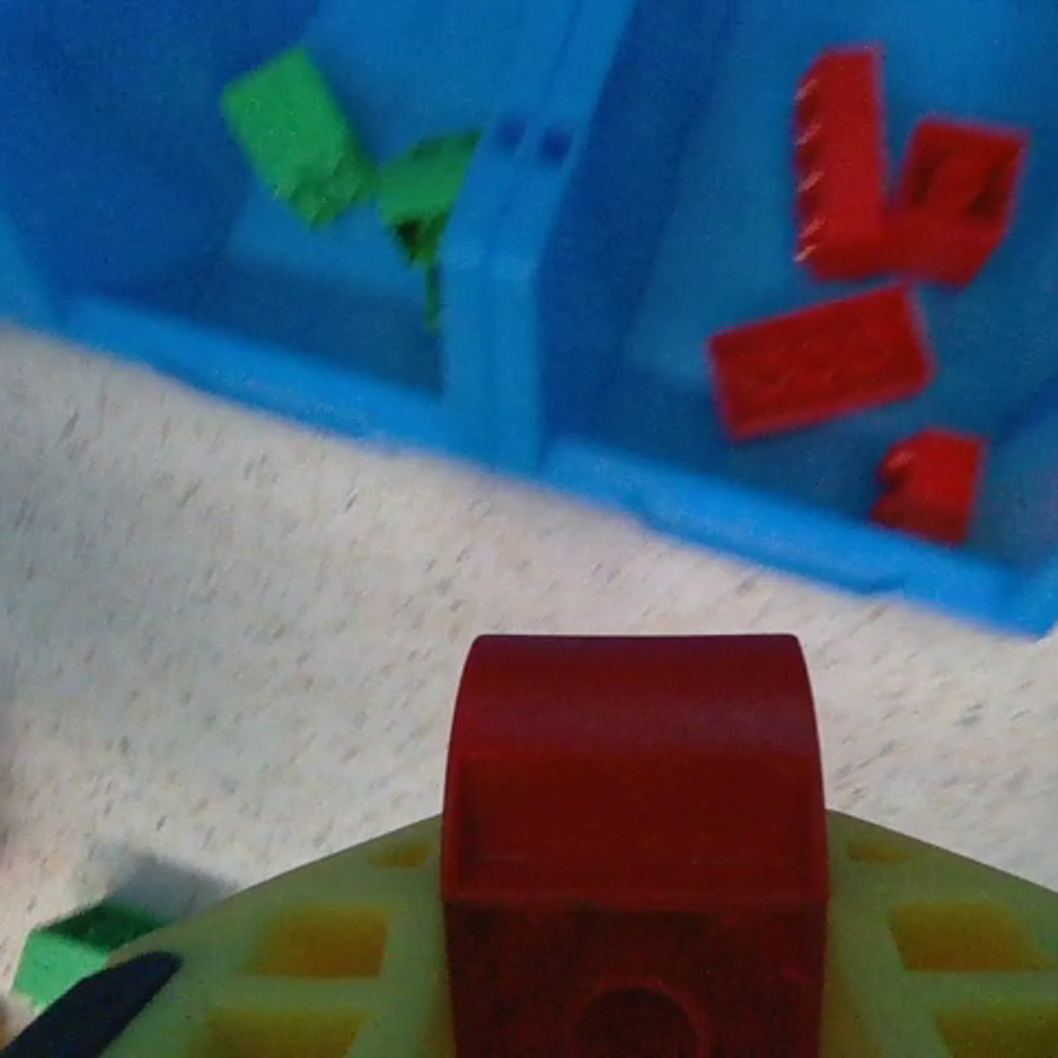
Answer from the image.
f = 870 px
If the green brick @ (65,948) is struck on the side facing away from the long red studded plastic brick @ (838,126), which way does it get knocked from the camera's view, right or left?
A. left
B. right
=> B.
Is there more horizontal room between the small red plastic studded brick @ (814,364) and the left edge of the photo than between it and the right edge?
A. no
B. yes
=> B.
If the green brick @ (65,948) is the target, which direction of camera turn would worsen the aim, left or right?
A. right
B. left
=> A.
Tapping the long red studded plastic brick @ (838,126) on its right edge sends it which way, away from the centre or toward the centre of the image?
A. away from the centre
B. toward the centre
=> B.
